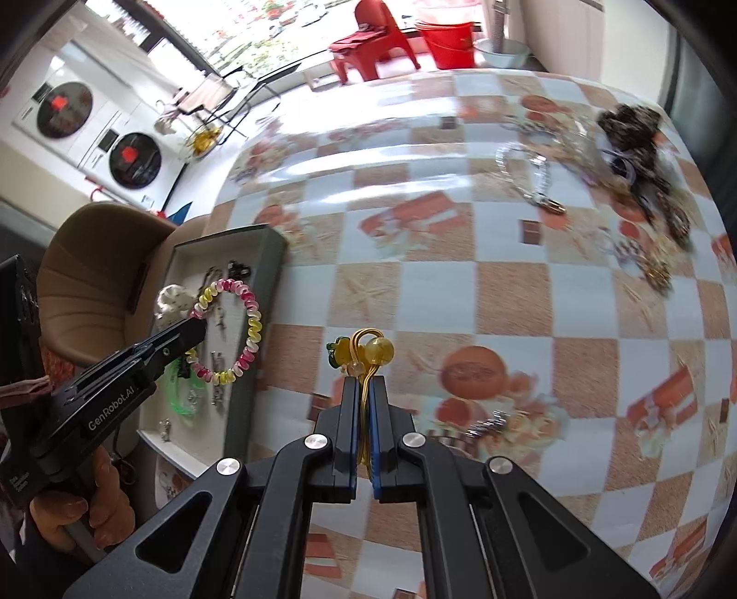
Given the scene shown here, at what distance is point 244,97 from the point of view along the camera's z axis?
137.2cm

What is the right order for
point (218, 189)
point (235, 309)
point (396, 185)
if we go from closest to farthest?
point (396, 185)
point (235, 309)
point (218, 189)

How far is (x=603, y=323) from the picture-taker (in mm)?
170

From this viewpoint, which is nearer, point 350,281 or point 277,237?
point 350,281

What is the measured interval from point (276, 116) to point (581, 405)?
61.6 cm

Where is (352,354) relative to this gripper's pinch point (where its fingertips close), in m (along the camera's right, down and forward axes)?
(-0.005, -0.019, -0.004)

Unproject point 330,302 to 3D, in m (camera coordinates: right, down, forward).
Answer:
(-0.030, -0.011, 0.268)

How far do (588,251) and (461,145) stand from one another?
0.18 m

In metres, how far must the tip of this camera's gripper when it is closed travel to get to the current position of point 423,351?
0.11

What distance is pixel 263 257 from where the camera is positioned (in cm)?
27.8

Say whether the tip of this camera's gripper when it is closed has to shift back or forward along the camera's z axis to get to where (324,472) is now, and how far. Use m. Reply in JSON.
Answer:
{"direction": "back", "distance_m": 0.063}

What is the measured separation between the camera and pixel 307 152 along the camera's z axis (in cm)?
35.2

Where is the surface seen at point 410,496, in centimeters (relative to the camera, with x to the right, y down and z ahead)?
(1.3, 4.8, 6.3)

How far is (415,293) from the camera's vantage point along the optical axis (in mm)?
240

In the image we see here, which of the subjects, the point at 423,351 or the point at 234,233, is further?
the point at 234,233

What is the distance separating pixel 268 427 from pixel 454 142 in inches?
14.50

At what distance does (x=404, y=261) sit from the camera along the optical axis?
252mm

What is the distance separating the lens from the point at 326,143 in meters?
0.34

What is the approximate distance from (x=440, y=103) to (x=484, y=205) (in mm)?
184

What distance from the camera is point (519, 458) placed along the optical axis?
170 mm

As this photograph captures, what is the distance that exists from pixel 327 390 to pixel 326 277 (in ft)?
0.36

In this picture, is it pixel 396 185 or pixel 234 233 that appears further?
pixel 234 233

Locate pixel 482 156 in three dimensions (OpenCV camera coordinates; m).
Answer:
(0.131, -0.170, 0.252)

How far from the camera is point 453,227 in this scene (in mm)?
244

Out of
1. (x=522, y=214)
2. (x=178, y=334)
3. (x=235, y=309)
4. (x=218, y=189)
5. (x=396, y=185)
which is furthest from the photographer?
(x=218, y=189)

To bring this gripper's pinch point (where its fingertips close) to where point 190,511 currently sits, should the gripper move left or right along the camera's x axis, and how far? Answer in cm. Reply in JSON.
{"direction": "left", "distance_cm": 4.1}

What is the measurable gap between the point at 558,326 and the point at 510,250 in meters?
0.08
